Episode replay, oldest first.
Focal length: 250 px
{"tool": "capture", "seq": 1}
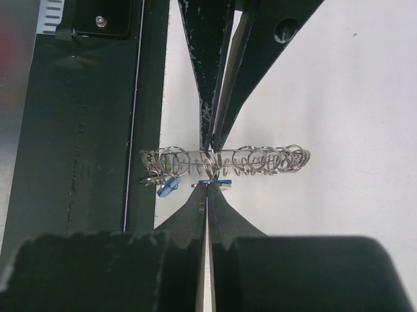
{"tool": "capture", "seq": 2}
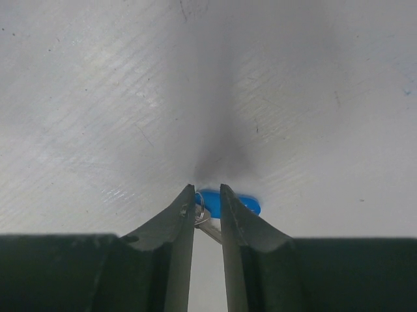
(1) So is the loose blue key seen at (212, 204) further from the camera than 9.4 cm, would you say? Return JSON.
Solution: {"result": true}
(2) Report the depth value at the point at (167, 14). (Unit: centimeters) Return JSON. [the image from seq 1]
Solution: {"result_cm": 34.6}
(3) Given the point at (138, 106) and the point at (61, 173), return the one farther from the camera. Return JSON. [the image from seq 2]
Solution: {"result": "point at (61, 173)"}
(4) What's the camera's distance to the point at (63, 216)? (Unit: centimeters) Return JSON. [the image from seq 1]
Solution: {"result_cm": 29.1}
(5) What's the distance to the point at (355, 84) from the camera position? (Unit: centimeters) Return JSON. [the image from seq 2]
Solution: {"result_cm": 12.7}
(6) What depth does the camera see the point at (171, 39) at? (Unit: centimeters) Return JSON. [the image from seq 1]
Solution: {"result_cm": 34.1}
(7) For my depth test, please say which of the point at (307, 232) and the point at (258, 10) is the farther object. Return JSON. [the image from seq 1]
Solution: {"result": "point at (307, 232)"}
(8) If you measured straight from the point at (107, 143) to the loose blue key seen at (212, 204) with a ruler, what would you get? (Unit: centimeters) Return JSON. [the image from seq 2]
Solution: {"result_cm": 7.3}
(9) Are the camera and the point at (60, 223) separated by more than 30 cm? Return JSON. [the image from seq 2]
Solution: {"result": false}
